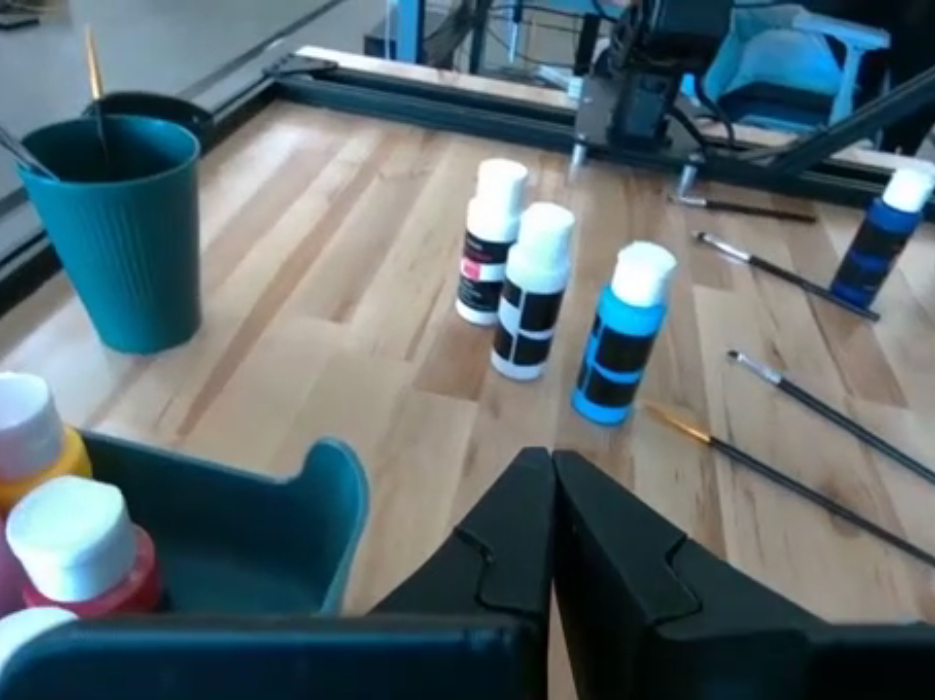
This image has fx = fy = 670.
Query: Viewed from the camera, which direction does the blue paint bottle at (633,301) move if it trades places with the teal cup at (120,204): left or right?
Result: left
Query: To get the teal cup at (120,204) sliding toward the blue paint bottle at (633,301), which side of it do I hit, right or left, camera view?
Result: left
